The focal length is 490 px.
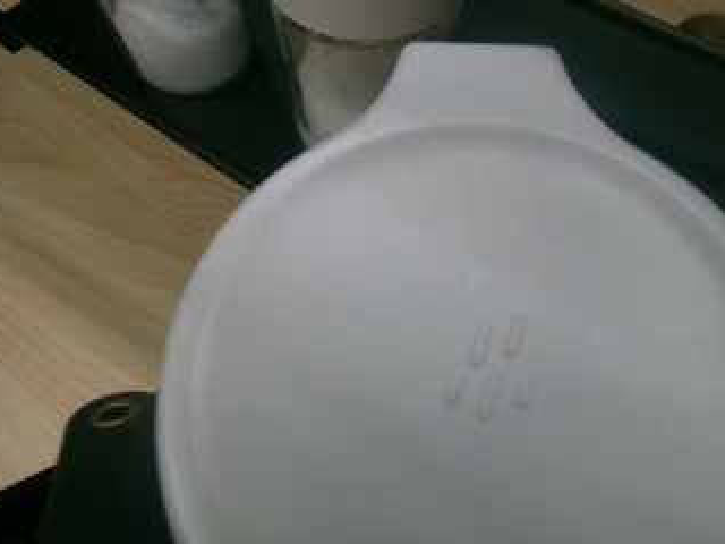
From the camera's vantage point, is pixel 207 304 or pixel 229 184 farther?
pixel 229 184

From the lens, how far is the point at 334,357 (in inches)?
2.53

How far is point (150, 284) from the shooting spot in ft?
0.741

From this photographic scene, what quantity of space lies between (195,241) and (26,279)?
0.076 meters

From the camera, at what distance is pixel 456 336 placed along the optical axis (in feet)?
0.210

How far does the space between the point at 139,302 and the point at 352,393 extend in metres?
0.187

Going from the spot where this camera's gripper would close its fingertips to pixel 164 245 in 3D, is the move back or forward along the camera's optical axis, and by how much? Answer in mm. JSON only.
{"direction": "forward", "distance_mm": 122}

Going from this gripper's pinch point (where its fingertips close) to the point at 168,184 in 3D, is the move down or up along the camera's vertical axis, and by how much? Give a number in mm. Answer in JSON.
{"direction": "up", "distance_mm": 49}

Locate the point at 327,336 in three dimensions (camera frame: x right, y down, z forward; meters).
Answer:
(-0.005, 0.009, 0.065)

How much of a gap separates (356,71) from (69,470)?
0.132 metres

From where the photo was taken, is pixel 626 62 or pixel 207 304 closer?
pixel 207 304

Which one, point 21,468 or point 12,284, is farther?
point 12,284

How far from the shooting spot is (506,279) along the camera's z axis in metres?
0.067

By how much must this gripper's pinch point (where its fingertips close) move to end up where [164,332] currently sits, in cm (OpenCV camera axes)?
(-10.0, 1.9, 10.5)

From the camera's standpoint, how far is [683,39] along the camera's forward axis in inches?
9.76

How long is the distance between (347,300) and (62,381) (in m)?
0.192

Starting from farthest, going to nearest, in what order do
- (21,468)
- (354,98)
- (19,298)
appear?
(19,298)
(21,468)
(354,98)

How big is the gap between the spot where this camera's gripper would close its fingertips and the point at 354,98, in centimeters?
8.7

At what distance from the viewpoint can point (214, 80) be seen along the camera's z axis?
0.813 feet

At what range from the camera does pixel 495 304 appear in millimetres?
65

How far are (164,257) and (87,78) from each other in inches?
4.50

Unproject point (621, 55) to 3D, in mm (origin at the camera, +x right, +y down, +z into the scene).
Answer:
(138, -115, 252)

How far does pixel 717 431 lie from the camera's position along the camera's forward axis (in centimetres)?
5.7

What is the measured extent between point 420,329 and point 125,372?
18.3 cm

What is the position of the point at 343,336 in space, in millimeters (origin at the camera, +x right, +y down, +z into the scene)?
(-2, 9, 65)

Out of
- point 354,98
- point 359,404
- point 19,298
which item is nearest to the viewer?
point 359,404

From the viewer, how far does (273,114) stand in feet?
0.817
